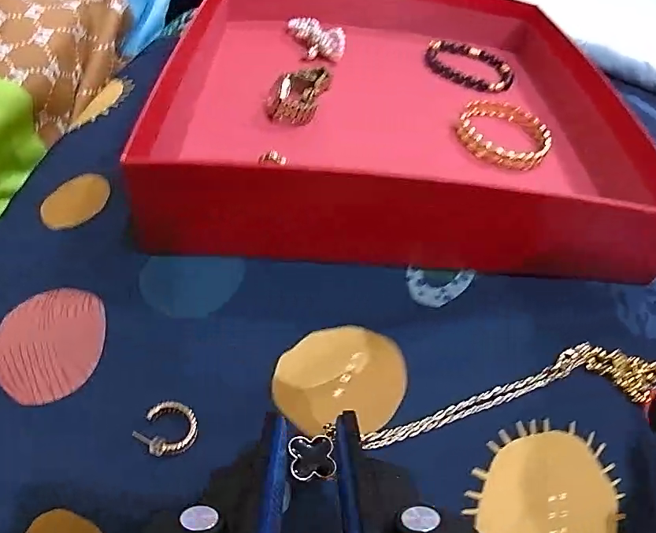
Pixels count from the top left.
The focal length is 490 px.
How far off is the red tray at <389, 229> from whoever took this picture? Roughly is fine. Roughly 179mm.
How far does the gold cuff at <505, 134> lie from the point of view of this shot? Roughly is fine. Roughly 270mm.
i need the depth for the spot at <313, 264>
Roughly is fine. Roughly 193mm.
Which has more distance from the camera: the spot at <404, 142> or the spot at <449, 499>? The spot at <404, 142>.
